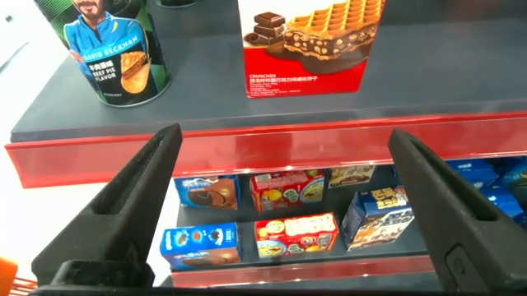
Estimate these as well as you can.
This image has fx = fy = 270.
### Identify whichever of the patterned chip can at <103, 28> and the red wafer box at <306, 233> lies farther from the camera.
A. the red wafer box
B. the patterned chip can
A.

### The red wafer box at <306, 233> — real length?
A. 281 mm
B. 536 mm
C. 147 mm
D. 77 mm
C.

